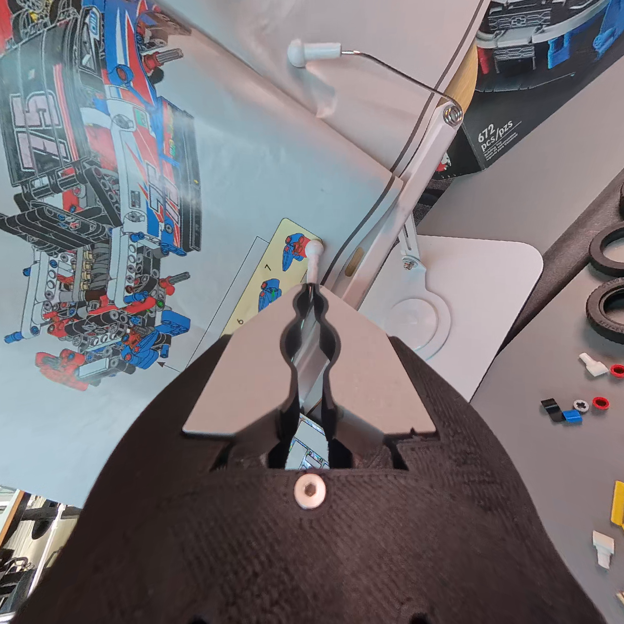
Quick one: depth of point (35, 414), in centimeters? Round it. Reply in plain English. In camera coordinates, point (35, 414) has a depth of 13 cm.
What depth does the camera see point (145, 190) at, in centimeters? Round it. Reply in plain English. The camera sees point (145, 190) at a depth of 13 cm.
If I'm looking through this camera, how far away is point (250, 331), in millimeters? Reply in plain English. In this image, the depth of point (250, 331) is roughly 98 mm.
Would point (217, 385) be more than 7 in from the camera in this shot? No
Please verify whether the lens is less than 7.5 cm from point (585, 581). No
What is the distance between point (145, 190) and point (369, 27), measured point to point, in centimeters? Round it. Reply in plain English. distance from point (145, 190) to point (369, 27) is roughly 15 cm
